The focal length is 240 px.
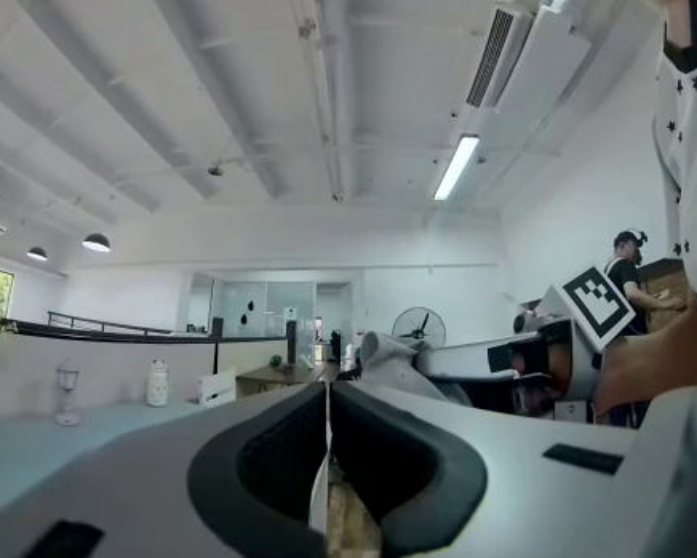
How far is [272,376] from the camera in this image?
178.9 cm

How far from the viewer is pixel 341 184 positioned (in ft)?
12.024

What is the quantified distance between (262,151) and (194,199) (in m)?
2.203

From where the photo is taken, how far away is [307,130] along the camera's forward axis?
9.218ft

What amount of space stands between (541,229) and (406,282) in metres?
2.180

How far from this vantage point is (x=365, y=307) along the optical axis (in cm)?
389.8

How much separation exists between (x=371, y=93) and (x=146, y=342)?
2964mm

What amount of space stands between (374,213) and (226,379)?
3617mm

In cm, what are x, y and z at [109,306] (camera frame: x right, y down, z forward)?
(-512.2, 68.9, 377.6)

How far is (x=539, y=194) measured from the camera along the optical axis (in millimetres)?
2919

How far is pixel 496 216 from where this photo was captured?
158.78 inches

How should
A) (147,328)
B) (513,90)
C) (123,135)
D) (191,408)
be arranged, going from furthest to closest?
1. (147,328)
2. (123,135)
3. (513,90)
4. (191,408)

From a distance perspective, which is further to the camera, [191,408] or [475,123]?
[475,123]

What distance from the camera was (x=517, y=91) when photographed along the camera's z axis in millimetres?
1804

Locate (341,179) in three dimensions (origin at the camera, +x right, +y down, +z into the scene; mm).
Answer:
(-94, -1537, 3544)

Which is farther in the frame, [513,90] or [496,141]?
[496,141]

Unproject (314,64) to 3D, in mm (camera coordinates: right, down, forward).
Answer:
(-272, -1970, 1723)

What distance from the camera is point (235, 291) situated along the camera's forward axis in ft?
18.396

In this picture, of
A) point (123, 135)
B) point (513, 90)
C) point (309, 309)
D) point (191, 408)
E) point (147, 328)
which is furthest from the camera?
point (309, 309)

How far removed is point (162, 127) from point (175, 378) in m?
3.499

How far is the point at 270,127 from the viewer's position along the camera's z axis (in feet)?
8.912

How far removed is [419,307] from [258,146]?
333.4 centimetres

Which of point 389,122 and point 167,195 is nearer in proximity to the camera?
point 389,122
